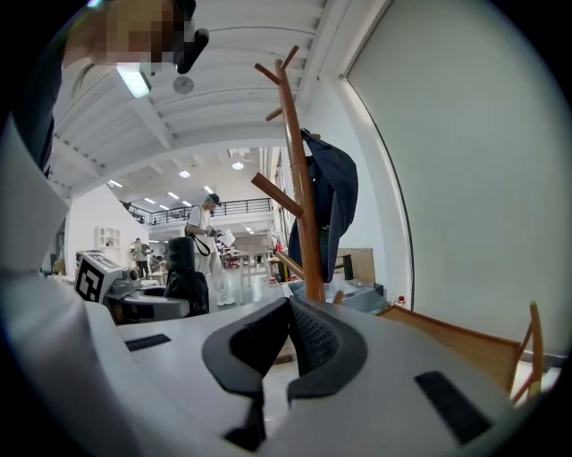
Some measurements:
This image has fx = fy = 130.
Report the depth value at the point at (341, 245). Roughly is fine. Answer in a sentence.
I'd say 43 in.
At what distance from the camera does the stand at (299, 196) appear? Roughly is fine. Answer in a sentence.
The depth is 9 in.
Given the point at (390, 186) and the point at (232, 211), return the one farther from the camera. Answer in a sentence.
The point at (232, 211) is the more distant one.
